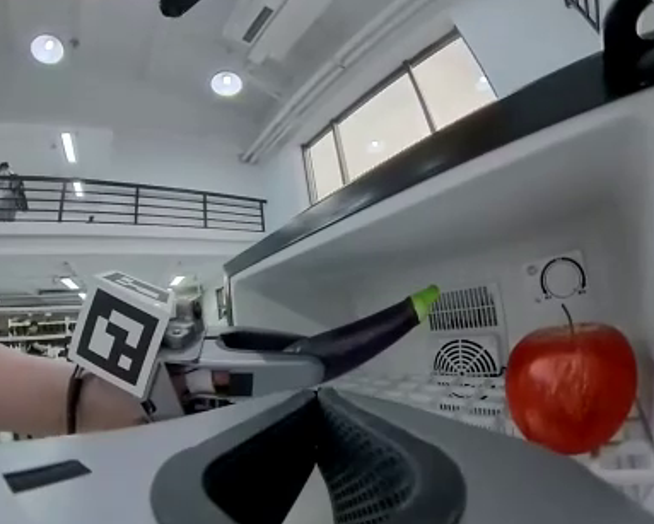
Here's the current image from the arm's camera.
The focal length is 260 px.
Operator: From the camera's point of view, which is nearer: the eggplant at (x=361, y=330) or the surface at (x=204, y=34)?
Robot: eggplant at (x=361, y=330)
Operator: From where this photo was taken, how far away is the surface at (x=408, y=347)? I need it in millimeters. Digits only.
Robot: 349
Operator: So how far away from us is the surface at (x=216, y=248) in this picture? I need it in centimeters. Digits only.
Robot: 456.8
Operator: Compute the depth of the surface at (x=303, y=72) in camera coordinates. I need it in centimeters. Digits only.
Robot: 393.4
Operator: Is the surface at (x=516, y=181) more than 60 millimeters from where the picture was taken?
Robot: yes
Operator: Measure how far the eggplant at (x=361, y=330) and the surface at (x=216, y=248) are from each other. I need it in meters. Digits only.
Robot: 4.845
